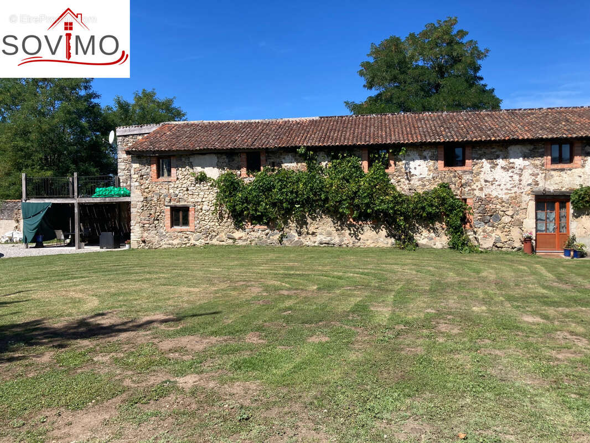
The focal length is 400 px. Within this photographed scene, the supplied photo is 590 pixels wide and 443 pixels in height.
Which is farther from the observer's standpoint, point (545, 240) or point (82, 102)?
point (82, 102)

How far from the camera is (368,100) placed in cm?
3575

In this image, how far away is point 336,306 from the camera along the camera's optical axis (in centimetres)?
721

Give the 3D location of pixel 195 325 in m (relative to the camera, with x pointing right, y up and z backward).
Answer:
(-1.53, -1.59, -6.09)

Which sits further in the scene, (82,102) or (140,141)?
(82,102)

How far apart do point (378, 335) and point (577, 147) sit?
15641 millimetres

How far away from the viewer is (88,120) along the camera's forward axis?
36.2 metres

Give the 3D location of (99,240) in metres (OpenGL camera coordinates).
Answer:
(-11.85, -1.16, -24.03)

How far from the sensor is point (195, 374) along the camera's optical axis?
427 cm

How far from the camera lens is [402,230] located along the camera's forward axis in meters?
17.9

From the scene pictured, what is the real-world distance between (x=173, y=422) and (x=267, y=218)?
15.6 meters

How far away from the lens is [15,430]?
10.5 feet

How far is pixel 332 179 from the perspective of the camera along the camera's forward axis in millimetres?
18078

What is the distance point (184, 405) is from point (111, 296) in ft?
17.9

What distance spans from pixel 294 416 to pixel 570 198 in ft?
56.4

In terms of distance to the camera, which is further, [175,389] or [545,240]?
[545,240]

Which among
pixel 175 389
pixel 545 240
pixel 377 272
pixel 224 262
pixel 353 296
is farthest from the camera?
pixel 545 240

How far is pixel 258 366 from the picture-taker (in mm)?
4441

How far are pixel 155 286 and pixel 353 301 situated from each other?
15.6ft

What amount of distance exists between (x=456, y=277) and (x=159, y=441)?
9195 millimetres

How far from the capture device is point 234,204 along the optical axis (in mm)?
18812

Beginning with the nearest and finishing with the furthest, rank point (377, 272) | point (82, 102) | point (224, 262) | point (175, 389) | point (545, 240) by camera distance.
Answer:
1. point (175, 389)
2. point (377, 272)
3. point (224, 262)
4. point (545, 240)
5. point (82, 102)

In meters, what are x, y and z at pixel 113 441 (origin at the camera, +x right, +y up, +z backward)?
(-1.40, -1.70, -3.07)
